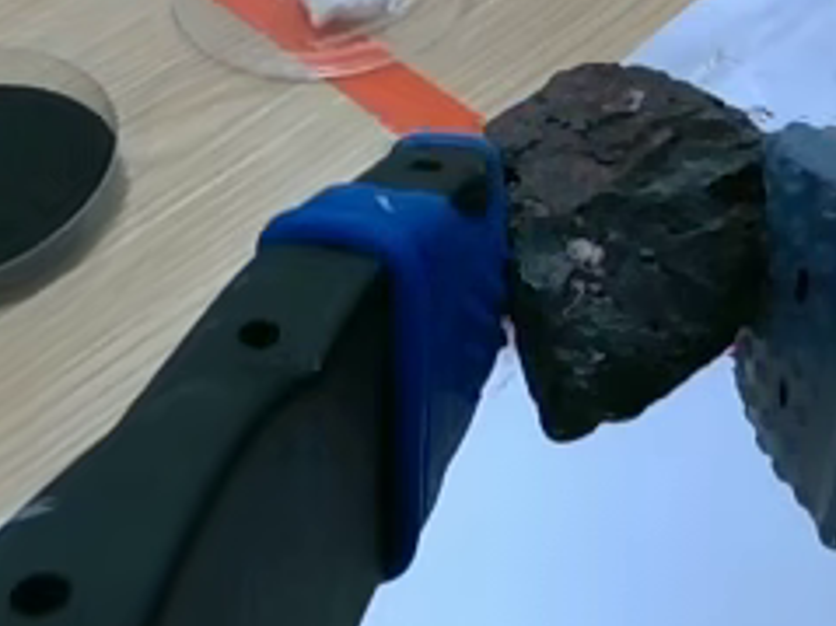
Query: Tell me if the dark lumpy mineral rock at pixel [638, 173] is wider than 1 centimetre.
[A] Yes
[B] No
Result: A
